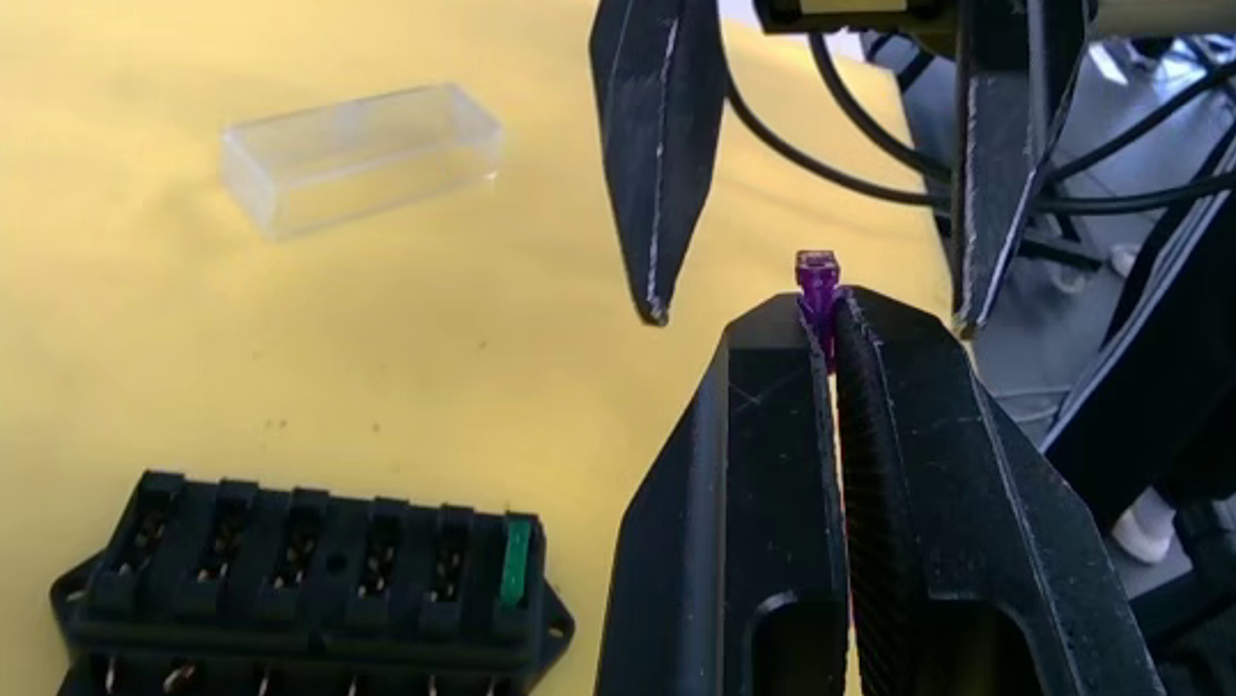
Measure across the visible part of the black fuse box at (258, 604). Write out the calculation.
Physical span ≈ 11.1 cm
Edge pixels: (51, 596), (568, 616)
Span in the image = √((568 - 51)² + (616 - 596)²) = 517 px
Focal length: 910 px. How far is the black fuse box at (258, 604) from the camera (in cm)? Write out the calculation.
Depth = focal length · physical span / span in the image = 910 · 11.1 / 517 = 19.5 cm
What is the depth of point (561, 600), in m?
0.234
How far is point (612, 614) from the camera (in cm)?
6.1
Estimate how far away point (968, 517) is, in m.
0.062
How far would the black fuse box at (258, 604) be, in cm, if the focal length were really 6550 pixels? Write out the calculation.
Depth = focal length · physical span / span in the image = 6550 · 11.1 / 517 = 140.6 cm
